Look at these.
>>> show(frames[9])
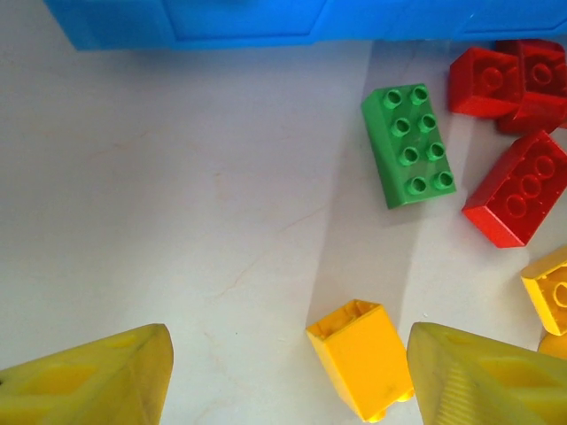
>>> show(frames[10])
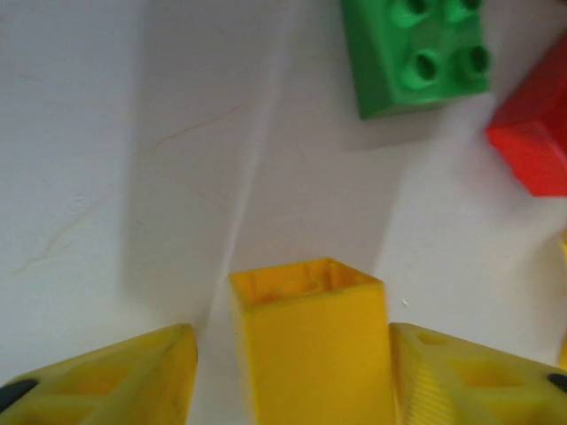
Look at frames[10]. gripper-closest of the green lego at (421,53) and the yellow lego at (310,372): yellow lego
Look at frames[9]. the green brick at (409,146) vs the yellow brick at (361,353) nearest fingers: yellow brick
